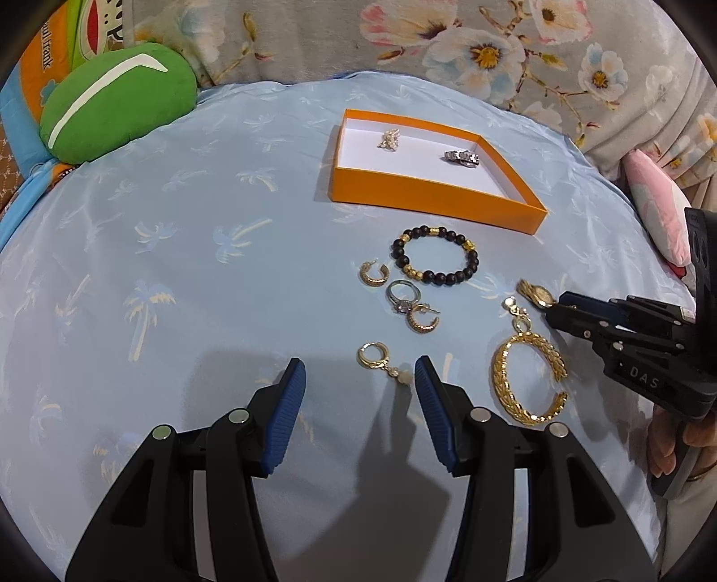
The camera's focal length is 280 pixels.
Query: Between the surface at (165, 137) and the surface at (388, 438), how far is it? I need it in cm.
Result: 47.3 cm
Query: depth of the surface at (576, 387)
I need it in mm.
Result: 137 mm
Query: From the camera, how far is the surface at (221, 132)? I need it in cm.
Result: 31.1 cm
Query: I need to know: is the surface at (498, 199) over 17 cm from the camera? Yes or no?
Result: yes
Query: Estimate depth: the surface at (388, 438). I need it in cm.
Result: 11.4 cm
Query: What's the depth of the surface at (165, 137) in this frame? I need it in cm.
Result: 29.8 cm
